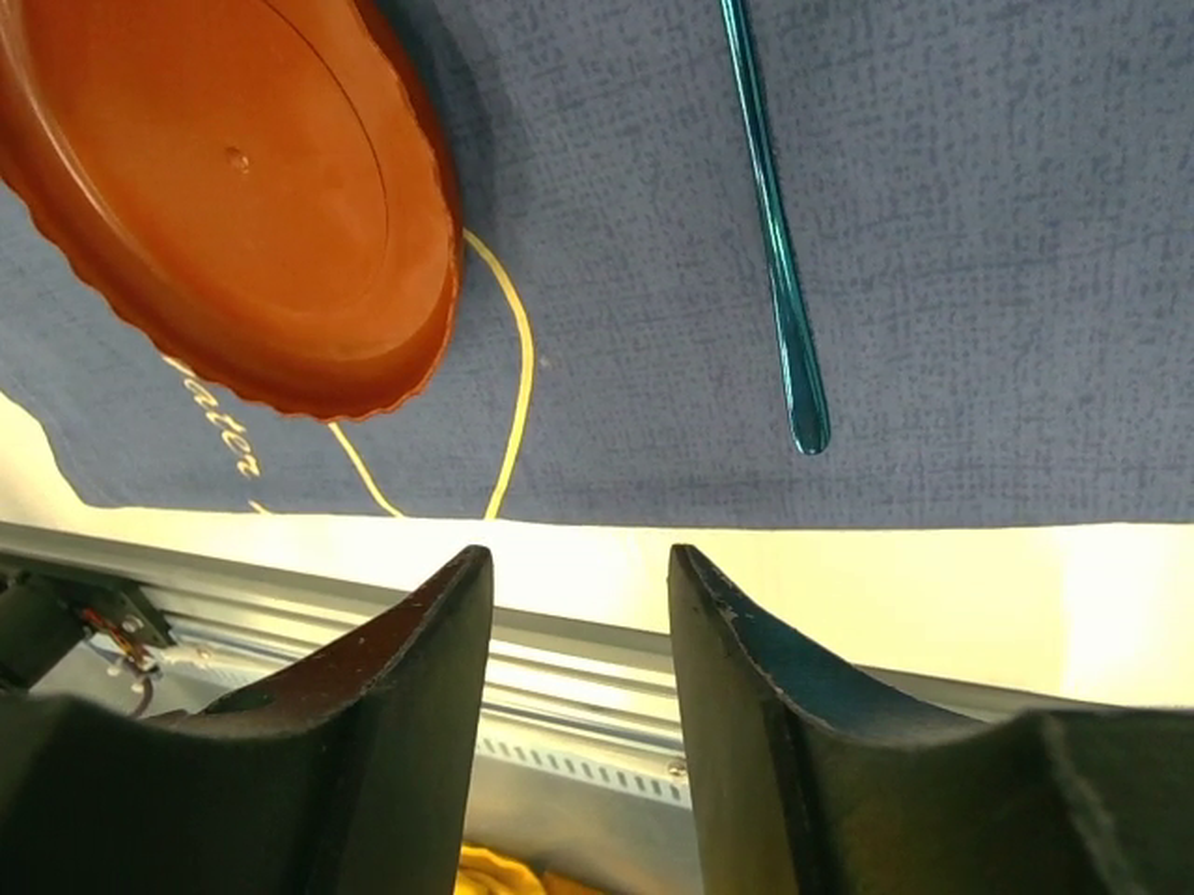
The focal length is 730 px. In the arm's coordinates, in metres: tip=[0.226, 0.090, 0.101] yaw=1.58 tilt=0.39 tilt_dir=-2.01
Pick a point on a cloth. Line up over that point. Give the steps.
Cloth: pixel (984, 157)
Spot straight below the gripper: (688, 339)
Error right in the picture: about 0.061 m
Error up in the picture: about 0.061 m
Picture right, in the arm's axes = (cos(yaw), sin(yaw)) = (cos(1.58), sin(1.58)) = (-0.009, 1.000)
Picture up, in the arm's axes = (-sin(yaw), cos(yaw)) = (-1.000, -0.009)
Move = error right * picture right + error up * picture up = 0.061 * (-0.009, 1.000) + 0.061 * (-1.000, -0.009) = (-0.062, 0.060) m
Goal = tip + move = (0.226, 0.090) + (-0.062, 0.060) = (0.164, 0.150) m
Distance to move = sqrt((-0.062)^2 + 0.060^2) = 0.086 m
Already lined up (within 0.02 m)? 0.086 >= 0.02, so no
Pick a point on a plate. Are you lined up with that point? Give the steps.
Plate: pixel (234, 163)
Spot straight below the gripper: (688, 339)
Error right in the picture: about -0.148 m
Error up in the picture: about 0.033 m
Picture right, in the arm's axes = (cos(yaw), sin(yaw)) = (cos(1.58), sin(1.58)) = (-0.009, 1.000)
Picture up, in the arm's axes = (-sin(yaw), cos(yaw)) = (-1.000, -0.009)
Move = error right * picture right + error up * picture up = -0.148 * (-0.009, 1.000) + 0.033 * (-1.000, -0.009) = (-0.032, -0.148) m
Goal = tip + move = (0.226, 0.090) + (-0.032, -0.148) = (0.194, -0.058) m
Distance to move = sqrt((-0.032)^2 + (-0.148)^2) = 0.151 m
Lined up (within 0.02 m)? 0.151 >= 0.02, so no
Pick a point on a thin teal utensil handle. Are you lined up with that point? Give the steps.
Thin teal utensil handle: pixel (797, 353)
Spot straight below the gripper: (688, 339)
Error right in the picture: about 0.031 m
Error up in the picture: about 0.003 m
Picture right, in the arm's axes = (cos(yaw), sin(yaw)) = (cos(1.58), sin(1.58)) = (-0.009, 1.000)
Picture up, in the arm's axes = (-sin(yaw), cos(yaw)) = (-1.000, -0.009)
Move = error right * picture right + error up * picture up = 0.031 * (-0.009, 1.000) + 0.003 * (-1.000, -0.009) = (-0.003, 0.031) m
Goal = tip + move = (0.226, 0.090) + (-0.003, 0.031) = (0.223, 0.121) m
Distance to move = sqrt((-0.003)^2 + 0.031^2) = 0.031 m
Lined up (within 0.02 m)? 0.031 >= 0.02, so no
